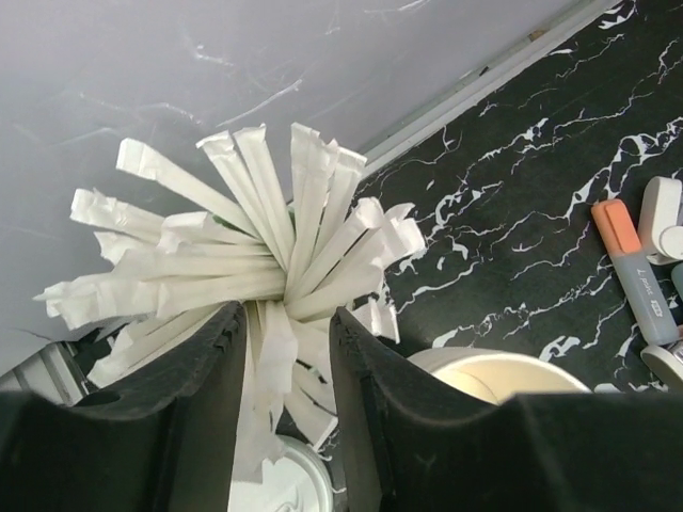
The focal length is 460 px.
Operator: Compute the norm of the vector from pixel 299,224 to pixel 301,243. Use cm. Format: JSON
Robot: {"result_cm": 1.2}
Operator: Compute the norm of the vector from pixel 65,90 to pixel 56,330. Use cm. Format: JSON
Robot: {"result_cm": 27.4}
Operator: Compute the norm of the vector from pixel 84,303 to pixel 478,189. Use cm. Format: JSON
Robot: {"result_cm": 33.0}
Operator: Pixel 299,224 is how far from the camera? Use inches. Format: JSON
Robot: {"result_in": 9.6}
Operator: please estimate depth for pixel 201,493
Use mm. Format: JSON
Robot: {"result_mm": 85}
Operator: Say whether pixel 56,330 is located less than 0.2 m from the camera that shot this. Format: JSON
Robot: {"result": false}
